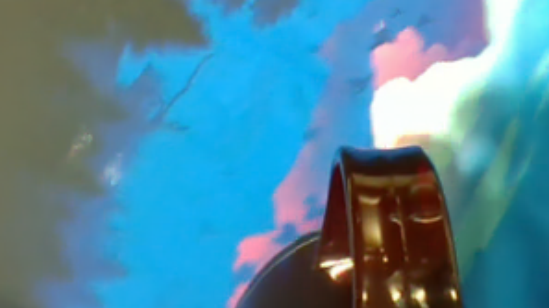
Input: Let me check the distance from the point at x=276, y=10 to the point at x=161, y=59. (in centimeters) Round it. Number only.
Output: 7
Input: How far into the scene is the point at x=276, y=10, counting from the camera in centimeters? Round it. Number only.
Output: 50
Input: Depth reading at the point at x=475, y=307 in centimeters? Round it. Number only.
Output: 51
